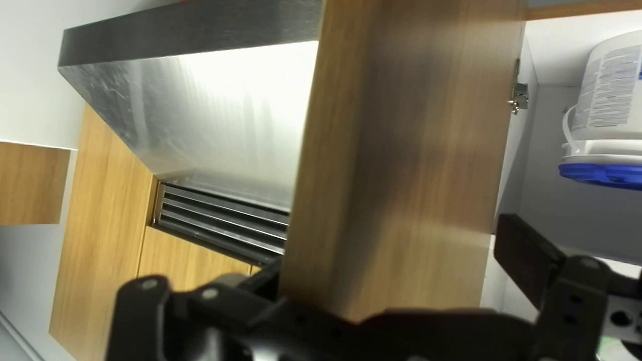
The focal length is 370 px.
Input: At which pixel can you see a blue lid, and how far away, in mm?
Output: (612, 169), 466mm
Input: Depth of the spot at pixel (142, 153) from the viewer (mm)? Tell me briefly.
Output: Estimated at 902mm.
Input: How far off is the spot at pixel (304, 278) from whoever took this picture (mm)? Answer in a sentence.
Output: It's roughly 104mm from the lens.
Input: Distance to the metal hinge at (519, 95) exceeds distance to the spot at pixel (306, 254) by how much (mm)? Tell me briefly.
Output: 385mm farther.
